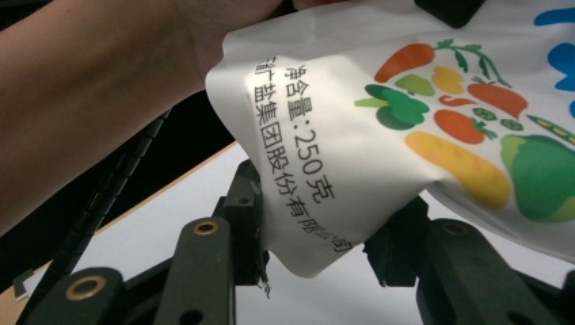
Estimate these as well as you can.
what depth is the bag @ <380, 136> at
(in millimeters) The bag @ <380, 136> sits about 69 millimeters away.
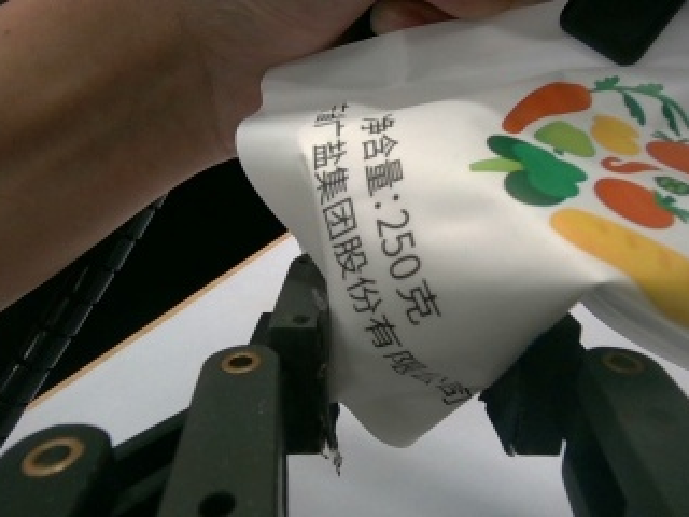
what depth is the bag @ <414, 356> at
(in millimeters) The bag @ <414, 356> sits about 77 millimeters away.
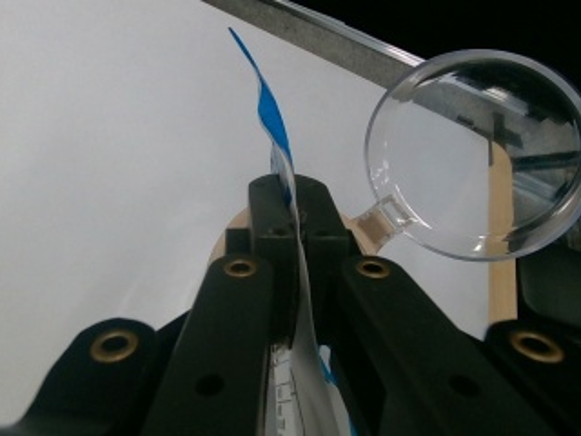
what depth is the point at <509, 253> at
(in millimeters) The point at <509, 253> sits about 152 millimeters away.
